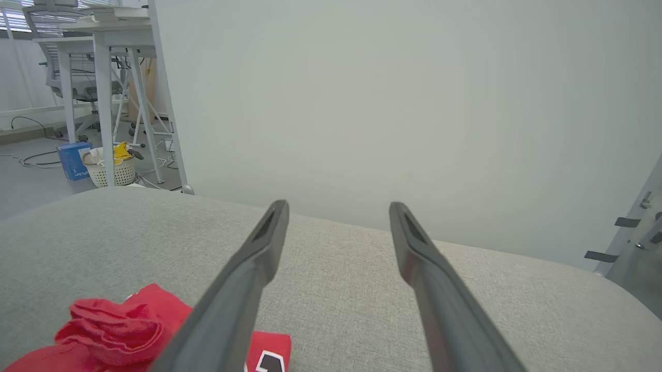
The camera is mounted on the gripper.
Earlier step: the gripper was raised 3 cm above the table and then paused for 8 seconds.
The surface at (329,97): less than 30 centimetres from camera?
Answer:
no
I'd like the distance from the camera to the surface at (539,217).
Answer:
approximately 55.9 centimetres
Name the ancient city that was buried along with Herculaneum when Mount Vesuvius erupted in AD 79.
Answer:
Pompeii
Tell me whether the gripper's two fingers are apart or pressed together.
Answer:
The two fingers are apart, with a gap between them.
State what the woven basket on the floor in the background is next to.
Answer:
The basket is next to a blue box.
How far away from the viewer does the point at (119,325) sit?
Answer:
approximately 18.6 centimetres
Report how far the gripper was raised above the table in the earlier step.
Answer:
The gripper was raised 3 cm above the table.
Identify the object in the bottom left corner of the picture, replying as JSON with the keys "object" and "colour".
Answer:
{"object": "crumpled cloth", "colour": "red"}
